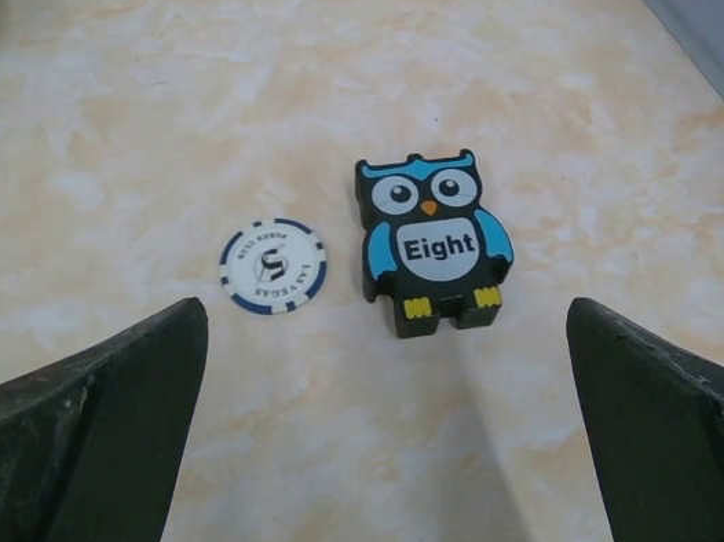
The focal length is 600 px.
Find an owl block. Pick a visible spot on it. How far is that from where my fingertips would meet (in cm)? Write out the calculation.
Where the fingertips would meet: pixel (389, 313), depth ~ 14.9 cm
Owl block: pixel (439, 251), depth ~ 21.7 cm
Ahead = object depth - fingertip depth = 21.7 - 14.9 = 6.8 cm
Right of the fingertips ~ 1.6 cm
Down from the fingertips ~ -1.3 cm
Distance = sqrt(ahead**2 + right**2 + down**2) = sqrt(6.8**2 + 1.6**2 + (-1.3)**2) = 7.1 cm
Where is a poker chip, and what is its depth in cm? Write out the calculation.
Location: (273, 262)
Edges: (220, 266), (325, 266)
Apparent size = 325 - 220 = 105 px
Actual size ~ 4.0 cm
Distance from the camera = focal length * actual size / apparent size = 600 * 4.0 / 105 = 22.9 cm
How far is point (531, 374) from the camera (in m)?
0.215
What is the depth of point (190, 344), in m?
0.134
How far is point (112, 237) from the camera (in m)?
0.230
